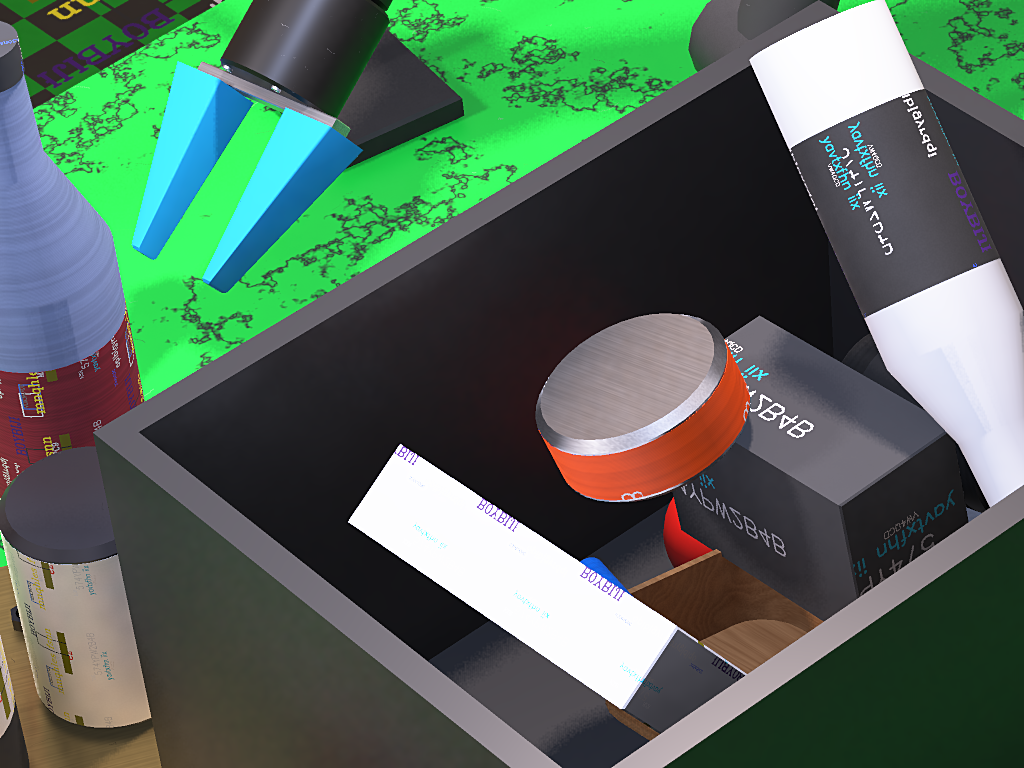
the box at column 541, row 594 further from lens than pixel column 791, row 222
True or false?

False

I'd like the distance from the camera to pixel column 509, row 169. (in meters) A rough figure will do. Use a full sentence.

From the lens, pixel column 509, row 169 is about 2.1 m away.

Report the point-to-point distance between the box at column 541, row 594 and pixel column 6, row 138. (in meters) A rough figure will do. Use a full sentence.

The box at column 541, row 594 and pixel column 6, row 138 are 0.3 m apart.

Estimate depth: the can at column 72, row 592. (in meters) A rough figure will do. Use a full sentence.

Along the camera's viewing axis, the can at column 72, row 592 is 1.8 m out.

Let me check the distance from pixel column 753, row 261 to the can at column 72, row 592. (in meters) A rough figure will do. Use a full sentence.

The distance of pixel column 753, row 261 from the can at column 72, row 592 is about 0.3 m.

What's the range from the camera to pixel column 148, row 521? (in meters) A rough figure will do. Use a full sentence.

Pixel column 148, row 521 lies at roughly 1.7 m from the camera.

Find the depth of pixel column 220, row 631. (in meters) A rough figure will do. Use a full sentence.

Pixel column 220, row 631 has a depth from the camera of 1.7 m.

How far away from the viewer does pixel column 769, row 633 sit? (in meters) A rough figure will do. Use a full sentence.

The distance from the camera to pixel column 769, row 633 comes out to 1.8 m.

